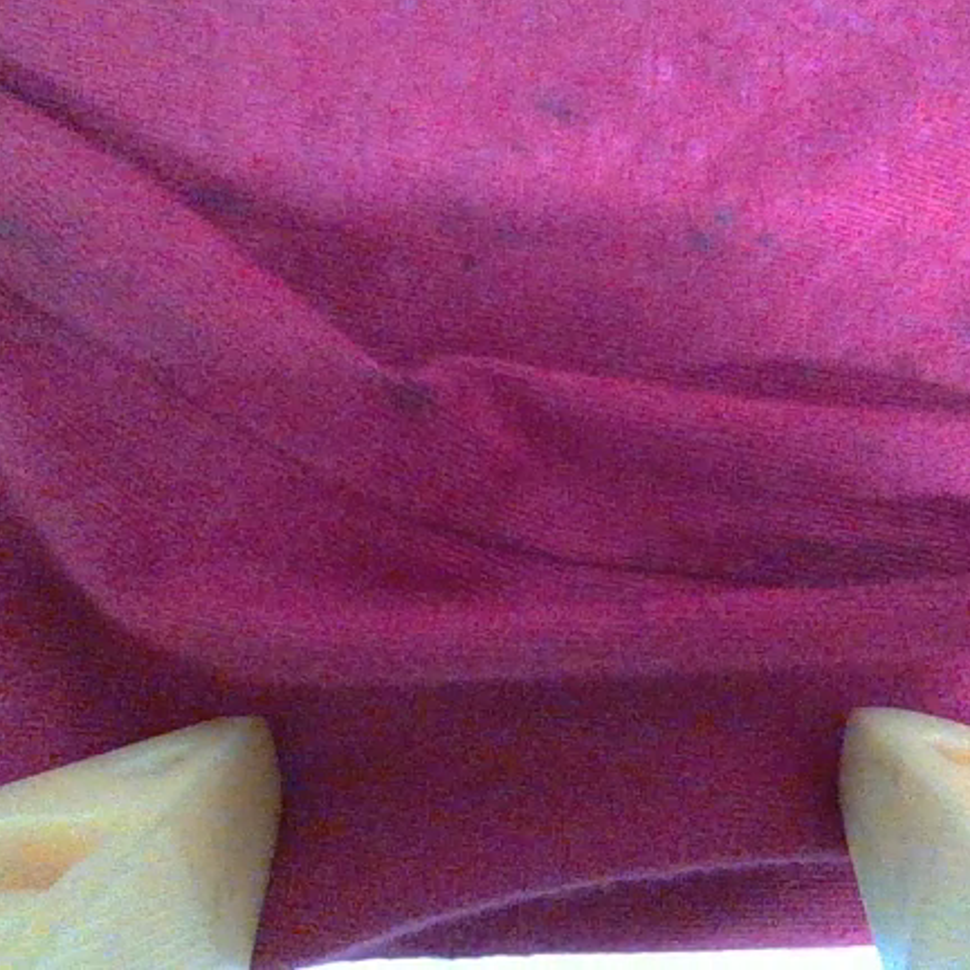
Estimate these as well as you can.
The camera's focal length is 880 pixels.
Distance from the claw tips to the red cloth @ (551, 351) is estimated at 0.04 m.
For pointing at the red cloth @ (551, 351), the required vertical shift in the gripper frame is up.
